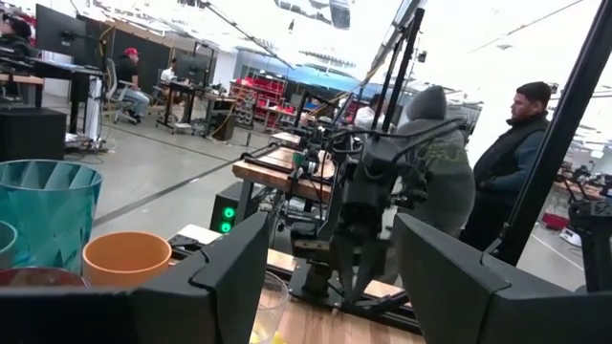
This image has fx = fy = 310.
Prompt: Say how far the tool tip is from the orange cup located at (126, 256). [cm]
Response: ~31.7 cm

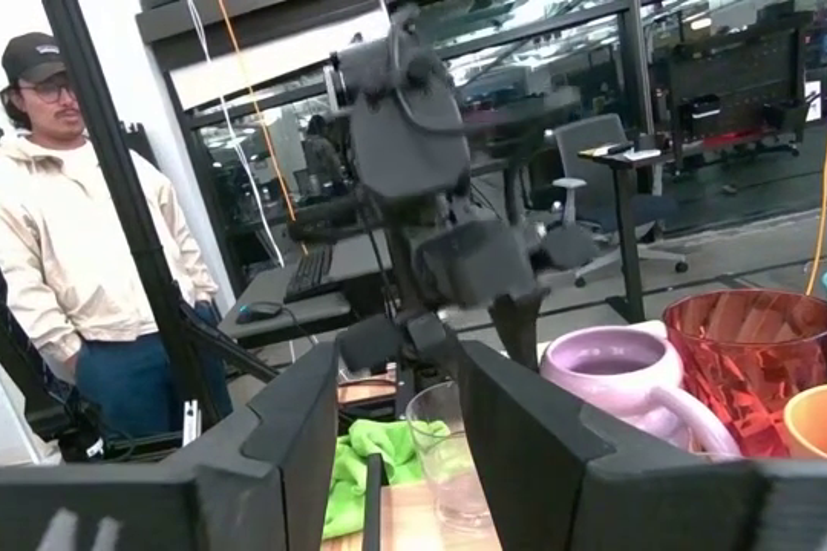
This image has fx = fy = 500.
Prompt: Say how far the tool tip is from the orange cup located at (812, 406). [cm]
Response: ~25.9 cm

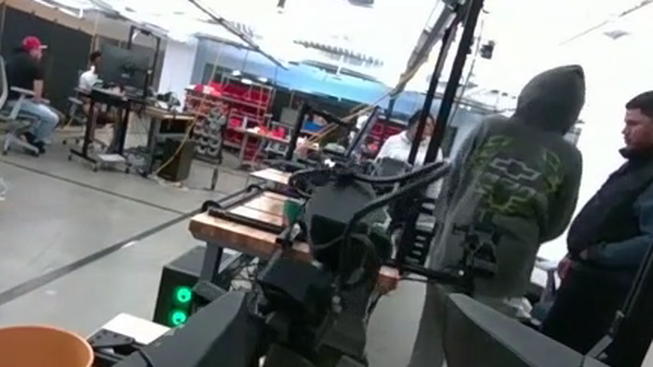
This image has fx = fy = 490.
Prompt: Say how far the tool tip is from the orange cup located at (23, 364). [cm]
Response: ~31.8 cm

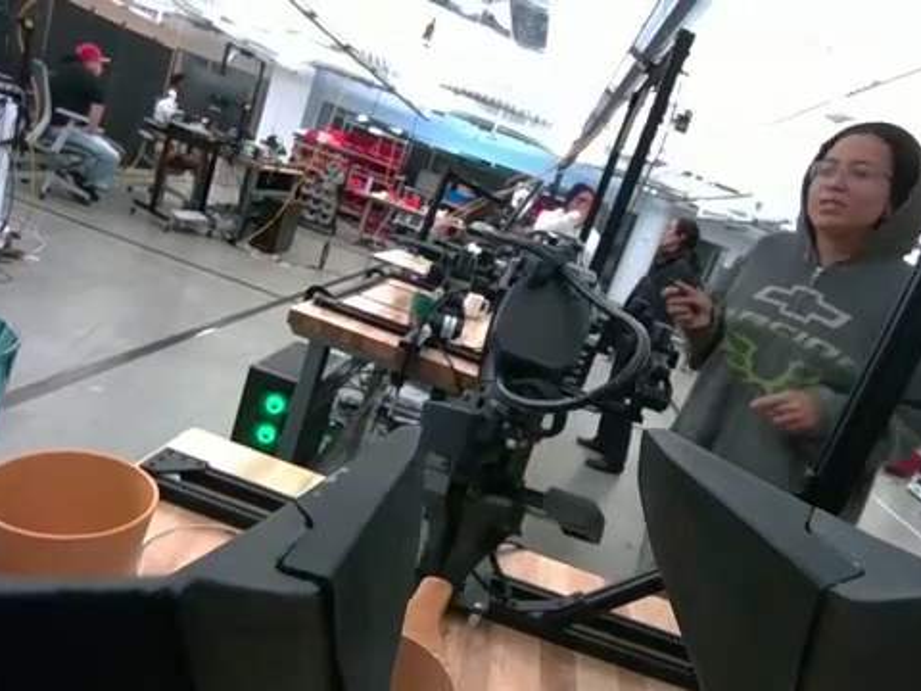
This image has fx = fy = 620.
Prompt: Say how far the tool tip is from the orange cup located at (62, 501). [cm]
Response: ~33.3 cm

